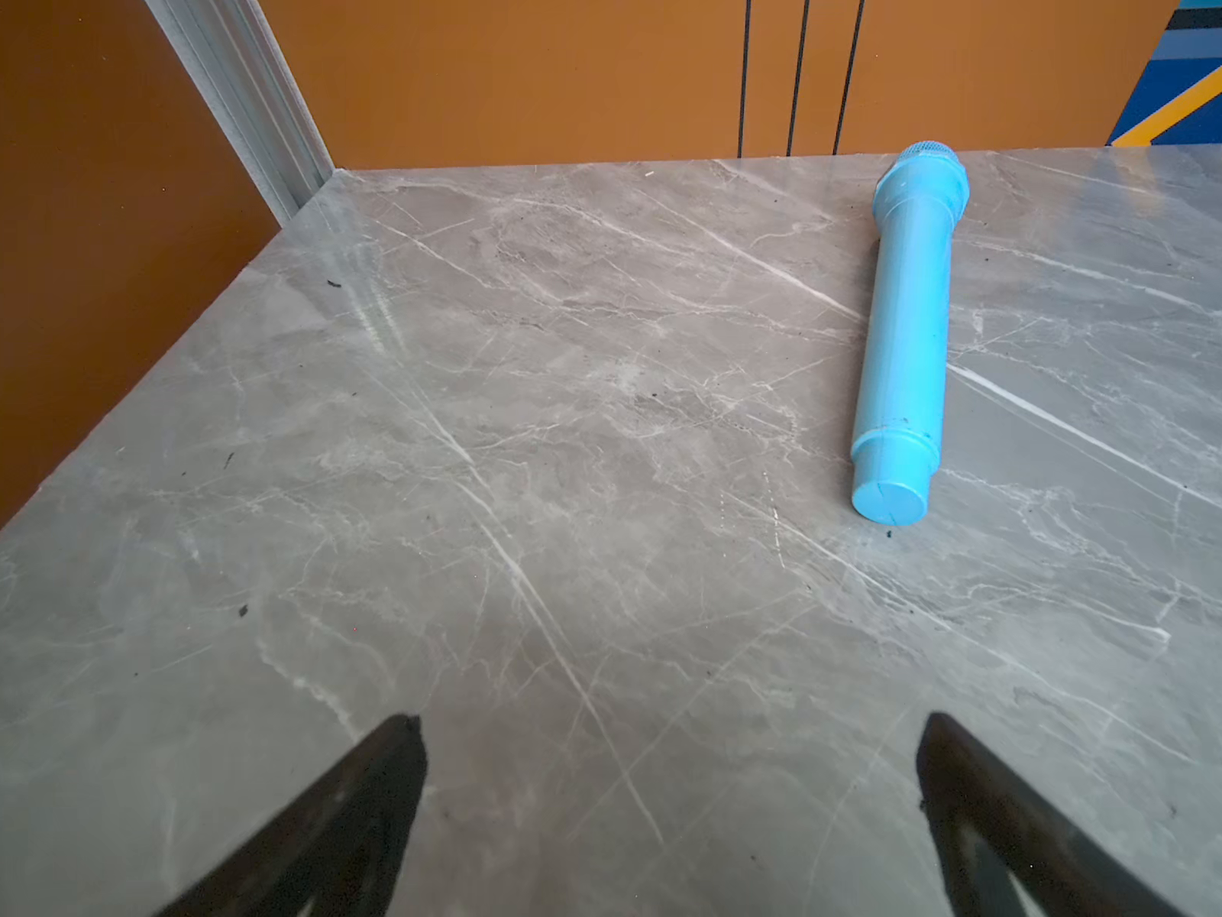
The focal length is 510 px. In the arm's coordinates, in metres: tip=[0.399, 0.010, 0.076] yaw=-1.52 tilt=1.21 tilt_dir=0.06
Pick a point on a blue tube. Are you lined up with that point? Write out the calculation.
Blue tube: at (919, 202)
Going straight down, the gripper lands at: (672, 815)
Offset right in the image ~ 0.133 m
Offset up in the image ~ 0.239 m
Image right, in the arm's axes = (cos(yaw), sin(yaw)) = (cos(-1.52), sin(-1.52)) = (0.051, -0.999)
Image up, in the arm's axes = (-sin(yaw), cos(yaw)) = (0.999, 0.051)
Move = offset right * image right + offset up * image up = 0.133 * (0.051, -0.999) + 0.239 * (0.999, 0.051) = (0.246, -0.121) m
New position = tip + move = (0.399, 0.010) + (0.246, -0.121) = (0.645, -0.111) m
Length of the move = sqrt(0.246**2 + (-0.121)**2) = 0.274 m
Lined up (within 0.02 m)? 0.274 >= 0.02, so no
